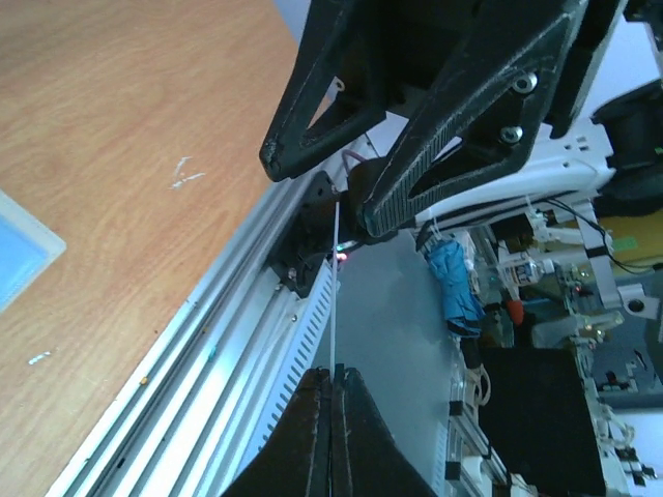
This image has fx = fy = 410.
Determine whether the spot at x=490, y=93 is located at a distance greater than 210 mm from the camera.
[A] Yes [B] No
B
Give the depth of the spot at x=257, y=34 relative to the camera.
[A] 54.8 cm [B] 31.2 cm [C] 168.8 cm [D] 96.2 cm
A
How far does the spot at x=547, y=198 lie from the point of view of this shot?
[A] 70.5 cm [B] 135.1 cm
A
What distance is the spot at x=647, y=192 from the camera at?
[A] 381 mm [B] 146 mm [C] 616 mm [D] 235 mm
A
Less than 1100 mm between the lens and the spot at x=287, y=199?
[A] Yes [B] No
A
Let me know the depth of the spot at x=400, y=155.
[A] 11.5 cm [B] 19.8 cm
A
